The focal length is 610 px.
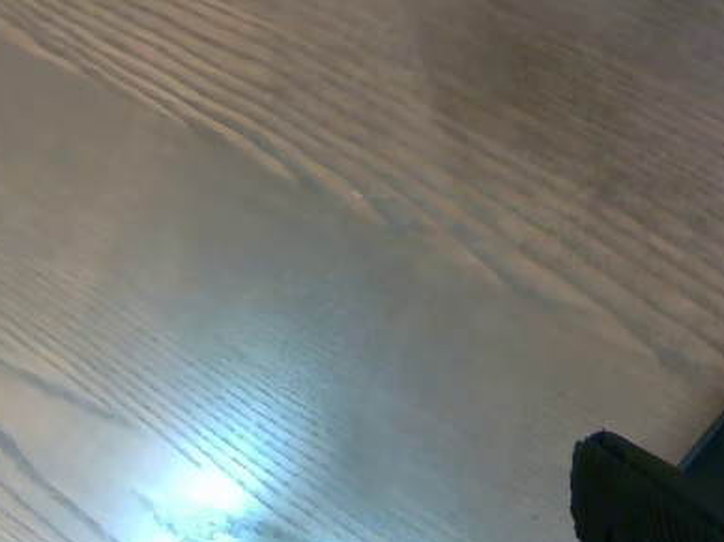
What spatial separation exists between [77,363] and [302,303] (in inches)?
5.93

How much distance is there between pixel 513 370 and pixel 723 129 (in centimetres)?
17.0

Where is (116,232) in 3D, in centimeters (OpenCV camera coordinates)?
(-15.6, -2.4, 36.7)

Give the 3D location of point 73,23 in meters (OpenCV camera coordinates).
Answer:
(-0.188, -0.162, 0.369)

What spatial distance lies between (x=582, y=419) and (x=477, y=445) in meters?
0.06

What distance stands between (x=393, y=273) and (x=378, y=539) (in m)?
0.15

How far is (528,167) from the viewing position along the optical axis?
354mm

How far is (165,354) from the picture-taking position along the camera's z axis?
1.199ft

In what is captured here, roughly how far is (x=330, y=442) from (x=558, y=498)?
12.7cm

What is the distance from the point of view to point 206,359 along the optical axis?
1.194 feet

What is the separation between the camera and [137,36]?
14.44 inches

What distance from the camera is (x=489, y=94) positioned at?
355 mm

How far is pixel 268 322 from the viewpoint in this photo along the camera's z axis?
1.187ft

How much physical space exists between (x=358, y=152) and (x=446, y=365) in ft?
0.43

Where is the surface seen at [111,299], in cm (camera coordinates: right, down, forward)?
(-15.9, 1.9, 36.7)

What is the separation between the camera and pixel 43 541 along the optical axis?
37.1cm

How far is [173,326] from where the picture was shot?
14.38 inches

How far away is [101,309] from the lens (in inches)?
14.49
